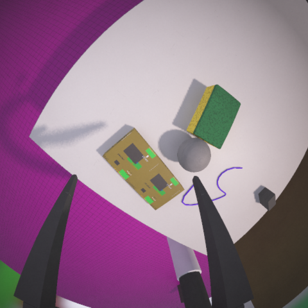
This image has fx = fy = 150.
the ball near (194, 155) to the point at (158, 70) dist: 15 cm
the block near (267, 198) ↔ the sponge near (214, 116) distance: 28 cm
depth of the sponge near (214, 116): 22 cm
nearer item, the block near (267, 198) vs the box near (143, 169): the box
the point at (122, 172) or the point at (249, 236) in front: the point at (122, 172)
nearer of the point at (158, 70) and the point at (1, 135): the point at (158, 70)
